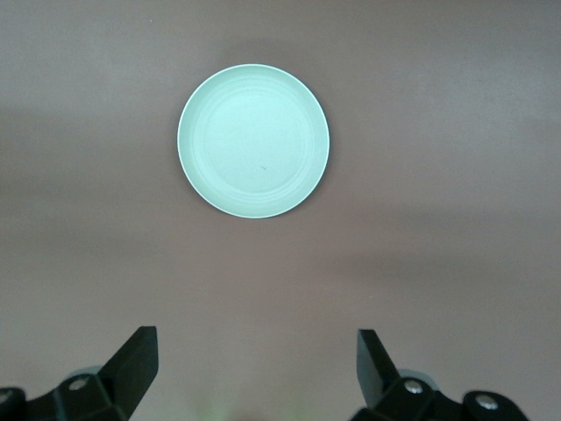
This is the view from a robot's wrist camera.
Estimate the distance from the fingertips to the mint green plate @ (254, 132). A rough figure will do. -> about 40 cm
